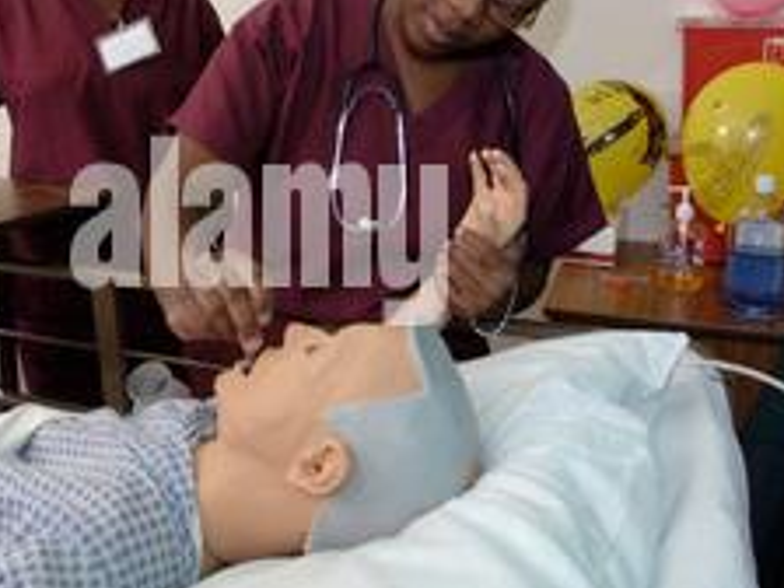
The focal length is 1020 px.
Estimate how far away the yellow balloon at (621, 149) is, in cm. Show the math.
Opposite edges: (581, 87), (615, 217)
True span: about 29.1 cm
Span in pixels = sqrt((615 - 581)^2 + (217 - 87)^2) = 134 px
Distance from the camera = focal length * true span / span in pixels = 1020 * 29.1 / 134 = 221.5 cm
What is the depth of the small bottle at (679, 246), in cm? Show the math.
Opposite edges: (679, 186), (679, 293)
True span: about 22.9 cm
Span in pixels = 293 - 186 = 107 px
Distance from the camera = focal length * true span / span in pixels = 1020 * 22.9 / 107 = 218.3 cm
